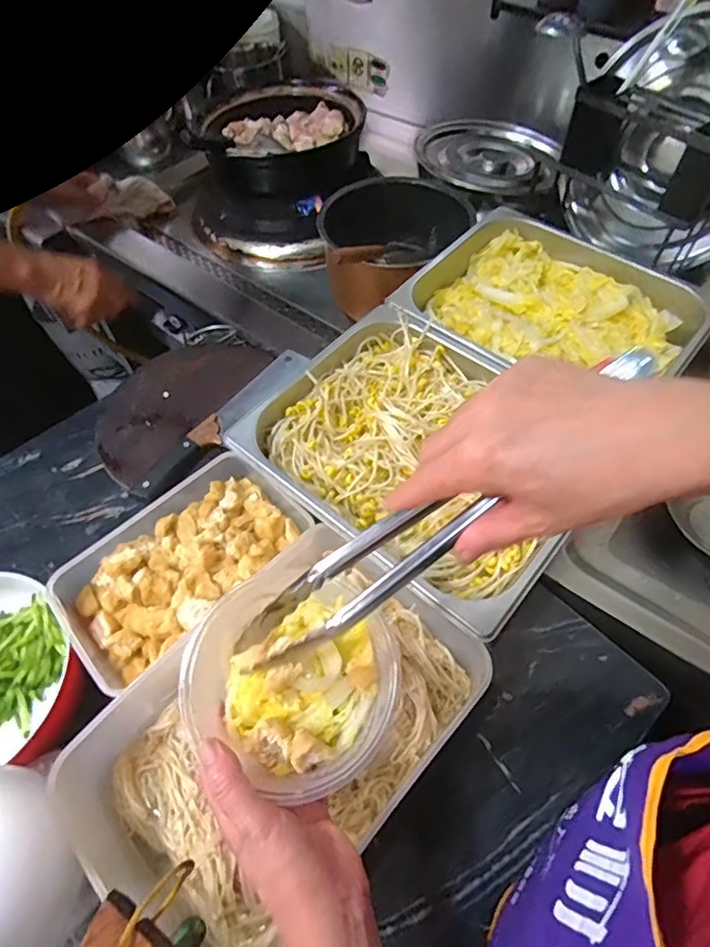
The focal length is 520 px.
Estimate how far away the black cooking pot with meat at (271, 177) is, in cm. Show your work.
Opposite edges: (187, 131), (362, 131)
Real size ≈ 34.1 cm
Apparent size = 362 - 187 = 175 px
Depth = focal length × real size / apparent size = 520 × 34.1 / 175 = 101.3 cm
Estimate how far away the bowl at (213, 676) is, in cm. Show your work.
Opposite edges: (378, 614), (250, 783)
Real size ≈ 14.8 cm
Apparent size = √((378 - 250)² + (783 - 614)²) = 212 px
Depth = focal length × real size / apparent size = 520 × 14.8 / 212 = 36.3 cm
